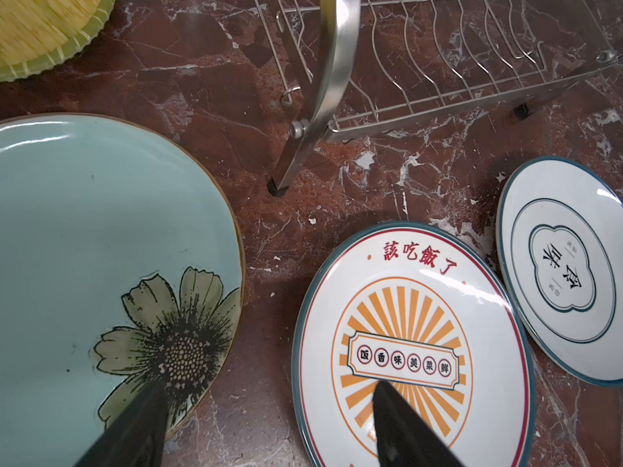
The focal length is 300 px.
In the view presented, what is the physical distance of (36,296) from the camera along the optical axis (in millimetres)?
158

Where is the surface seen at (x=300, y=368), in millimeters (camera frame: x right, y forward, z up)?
(-8, 196, -81)

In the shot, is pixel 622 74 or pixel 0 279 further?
pixel 622 74

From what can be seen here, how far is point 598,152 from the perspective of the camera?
414 millimetres

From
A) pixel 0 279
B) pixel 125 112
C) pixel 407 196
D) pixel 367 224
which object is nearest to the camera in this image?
pixel 0 279

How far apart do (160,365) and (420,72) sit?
348 mm

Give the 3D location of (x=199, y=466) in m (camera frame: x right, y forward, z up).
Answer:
(-0.070, 0.181, -0.135)

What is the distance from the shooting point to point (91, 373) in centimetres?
16.1

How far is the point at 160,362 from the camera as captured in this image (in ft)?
0.574

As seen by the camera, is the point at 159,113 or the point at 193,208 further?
the point at 159,113

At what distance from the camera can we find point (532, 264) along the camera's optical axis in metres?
0.320

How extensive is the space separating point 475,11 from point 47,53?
451 mm

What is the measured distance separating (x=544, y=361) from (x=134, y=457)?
1.148 ft

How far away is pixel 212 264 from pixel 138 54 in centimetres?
16.9

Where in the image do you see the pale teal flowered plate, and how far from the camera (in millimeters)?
(32,286), 158 millimeters

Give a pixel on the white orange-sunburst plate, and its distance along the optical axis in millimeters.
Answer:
(412, 332), 252 millimeters

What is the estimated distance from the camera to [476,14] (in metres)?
0.390

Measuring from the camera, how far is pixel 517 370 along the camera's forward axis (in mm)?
265

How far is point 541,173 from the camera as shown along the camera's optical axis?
333mm
